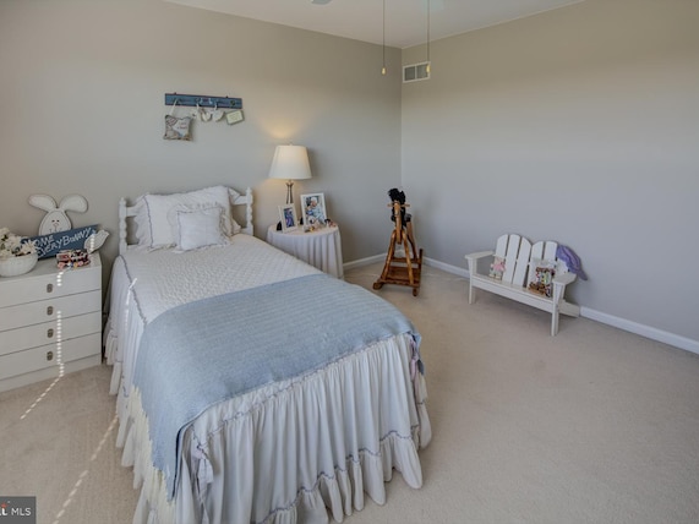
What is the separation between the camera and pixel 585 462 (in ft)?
6.01

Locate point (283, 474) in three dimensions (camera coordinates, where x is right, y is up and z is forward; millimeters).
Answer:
(-235, -751, 1408)

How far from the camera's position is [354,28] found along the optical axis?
3757 millimetres

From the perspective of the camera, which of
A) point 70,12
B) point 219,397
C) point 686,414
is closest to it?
point 219,397

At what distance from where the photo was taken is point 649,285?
9.70 ft

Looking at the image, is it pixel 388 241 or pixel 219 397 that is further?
pixel 388 241

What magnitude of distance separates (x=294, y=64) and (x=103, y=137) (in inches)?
71.3

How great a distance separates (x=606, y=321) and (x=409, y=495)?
95.7 inches

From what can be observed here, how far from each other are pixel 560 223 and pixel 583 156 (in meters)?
0.56

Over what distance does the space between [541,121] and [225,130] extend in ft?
8.88

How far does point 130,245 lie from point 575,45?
3769 millimetres

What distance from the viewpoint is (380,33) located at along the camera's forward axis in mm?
3943

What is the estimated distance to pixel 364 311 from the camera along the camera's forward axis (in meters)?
1.81

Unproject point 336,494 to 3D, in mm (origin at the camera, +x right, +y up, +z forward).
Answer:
(-52, -883, 1520)

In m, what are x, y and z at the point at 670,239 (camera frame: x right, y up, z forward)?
(2.22, 0.16, 2.81)

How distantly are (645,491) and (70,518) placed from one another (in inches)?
90.9

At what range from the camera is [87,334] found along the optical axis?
256 centimetres

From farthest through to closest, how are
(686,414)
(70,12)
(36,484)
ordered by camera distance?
1. (70,12)
2. (686,414)
3. (36,484)

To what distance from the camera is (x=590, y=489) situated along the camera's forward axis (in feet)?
5.53

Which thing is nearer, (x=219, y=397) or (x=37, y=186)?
(x=219, y=397)

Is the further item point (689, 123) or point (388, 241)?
point (388, 241)

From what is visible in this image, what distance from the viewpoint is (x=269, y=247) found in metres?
2.96

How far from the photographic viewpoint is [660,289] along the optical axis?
290cm
